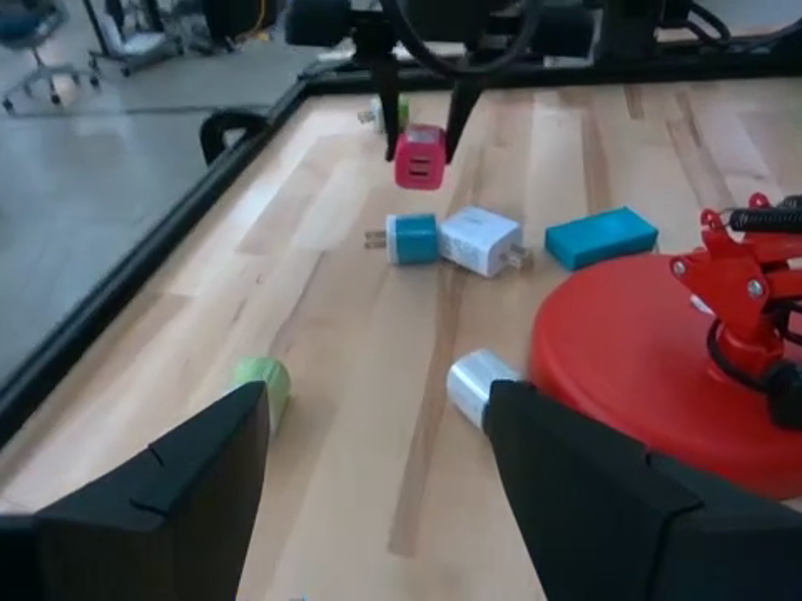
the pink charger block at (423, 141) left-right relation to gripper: Right
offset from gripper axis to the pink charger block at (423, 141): 48 millimeters to the right and 36 millimeters up
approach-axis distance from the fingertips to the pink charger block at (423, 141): 273 millimeters
